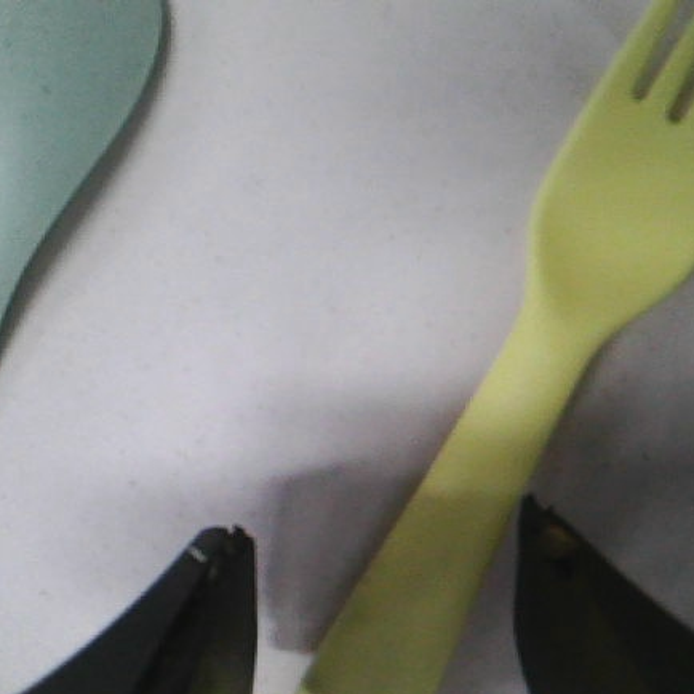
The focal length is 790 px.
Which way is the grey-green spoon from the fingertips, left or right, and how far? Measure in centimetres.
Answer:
5.7 centimetres to the left
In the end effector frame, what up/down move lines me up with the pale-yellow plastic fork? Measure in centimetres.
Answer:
5.5 centimetres up
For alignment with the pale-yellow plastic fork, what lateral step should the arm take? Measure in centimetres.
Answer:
3.8 centimetres to the right
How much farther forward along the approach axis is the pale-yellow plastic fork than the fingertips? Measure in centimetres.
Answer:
2.2 centimetres
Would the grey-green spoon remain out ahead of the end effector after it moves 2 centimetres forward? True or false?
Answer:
true
